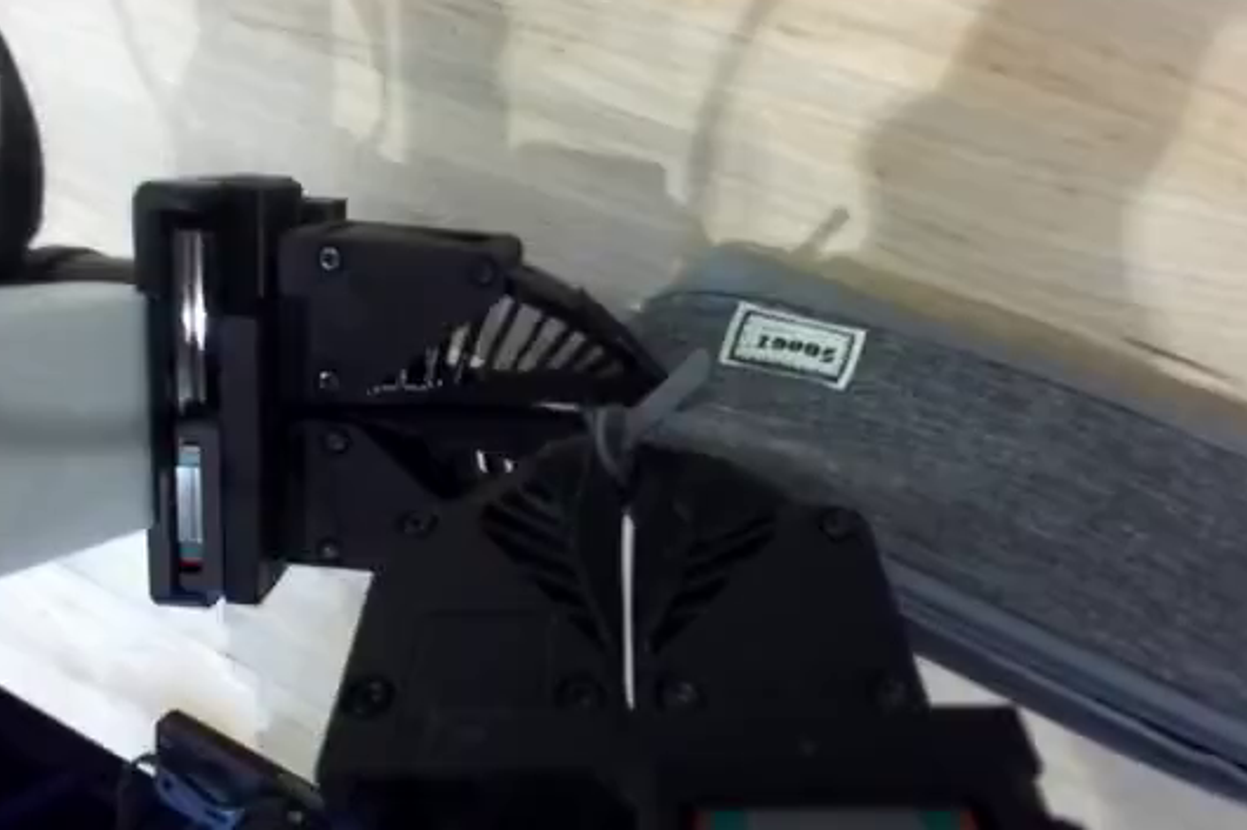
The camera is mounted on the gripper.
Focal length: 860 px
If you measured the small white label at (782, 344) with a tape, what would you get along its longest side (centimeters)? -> roughly 3.6 centimetres
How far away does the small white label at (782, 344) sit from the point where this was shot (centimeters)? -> roughly 24.0 centimetres
